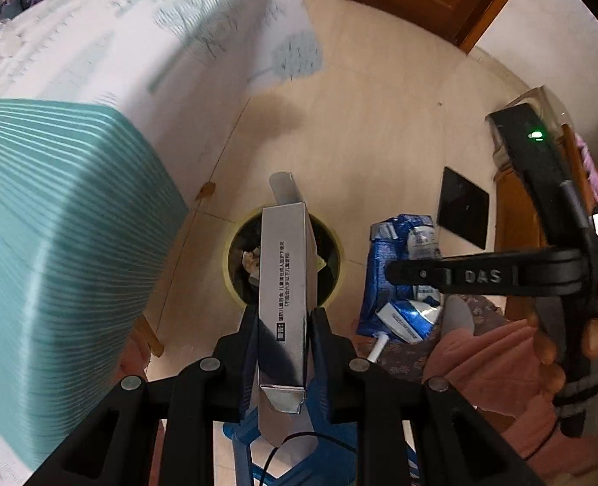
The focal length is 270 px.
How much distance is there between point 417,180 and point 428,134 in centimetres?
26.9

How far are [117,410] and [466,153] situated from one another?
138.2 centimetres

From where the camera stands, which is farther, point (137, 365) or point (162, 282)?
point (162, 282)

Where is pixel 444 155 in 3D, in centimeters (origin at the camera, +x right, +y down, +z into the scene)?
(64.8, -38.6, 100.4)

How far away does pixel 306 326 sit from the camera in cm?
11.4

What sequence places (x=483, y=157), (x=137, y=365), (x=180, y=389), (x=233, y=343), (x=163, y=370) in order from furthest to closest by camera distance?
(x=483, y=157) > (x=163, y=370) > (x=137, y=365) > (x=233, y=343) > (x=180, y=389)

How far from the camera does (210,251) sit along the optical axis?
2.707ft

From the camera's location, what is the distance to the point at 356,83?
102.4cm

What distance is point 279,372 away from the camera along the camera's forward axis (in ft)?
0.354

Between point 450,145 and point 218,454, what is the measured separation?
1597 millimetres

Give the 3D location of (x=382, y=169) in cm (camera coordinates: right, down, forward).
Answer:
(31.7, -27.6, 94.2)

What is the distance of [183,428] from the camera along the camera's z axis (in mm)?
47

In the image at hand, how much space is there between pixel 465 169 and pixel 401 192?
41.5cm

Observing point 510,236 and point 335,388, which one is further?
point 510,236

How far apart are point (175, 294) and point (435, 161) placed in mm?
1131

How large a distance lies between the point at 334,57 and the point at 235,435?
1560 millimetres

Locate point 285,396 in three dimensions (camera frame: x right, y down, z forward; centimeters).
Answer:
(-0.6, 7.5, 11.4)

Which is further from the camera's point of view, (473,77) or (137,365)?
(473,77)

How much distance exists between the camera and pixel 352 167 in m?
0.929

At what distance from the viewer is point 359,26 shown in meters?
1.148

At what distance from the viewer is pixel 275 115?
93.8 cm

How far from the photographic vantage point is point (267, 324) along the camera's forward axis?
115 millimetres

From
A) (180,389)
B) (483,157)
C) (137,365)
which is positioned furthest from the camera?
(483,157)
